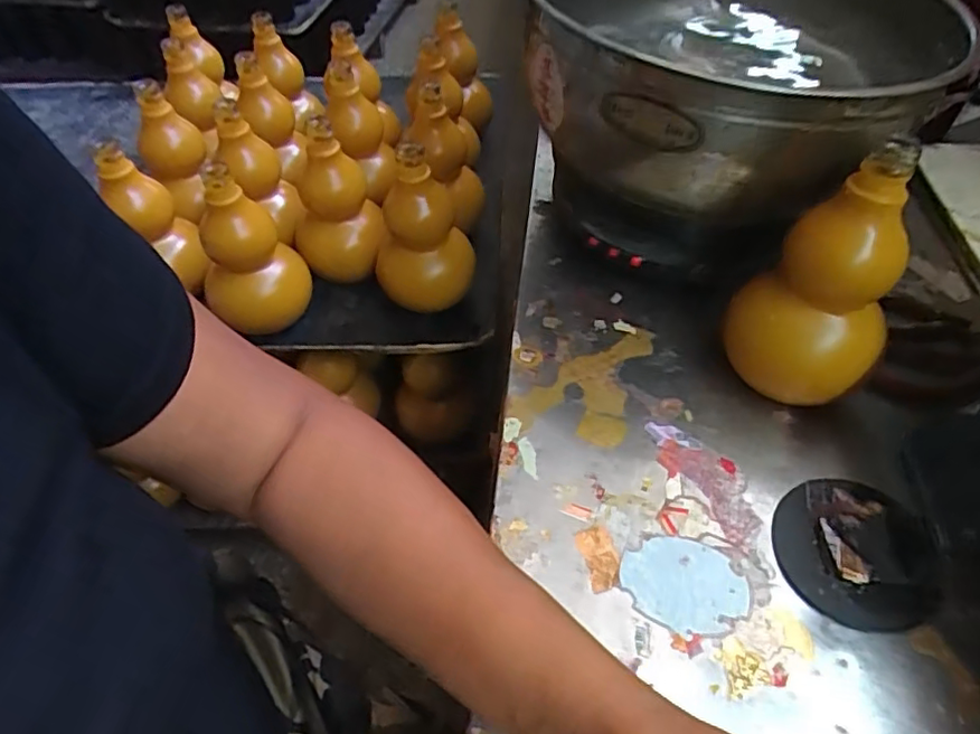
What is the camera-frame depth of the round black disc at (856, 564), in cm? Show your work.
Edge pixels: (774, 555), (937, 555)
True size parallel to the image plane ≈ 9.5 cm
Apparent size = 937 - 774 = 163 px
Focal length ≈ 650 px
Distance = focal length * true size / apparent size = 650 * 9.5 / 163 = 37.9 cm
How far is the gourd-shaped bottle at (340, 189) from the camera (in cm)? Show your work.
Edge pixels: (324, 115), (314, 274)
True size parallel to the image plane ≈ 16.4 cm
Apparent size = sqrt((324 - 314)^2 + (274 - 115)^2) = 159 px
Distance = focal length * true size / apparent size = 650 * 16.4 / 159 = 67.0 cm
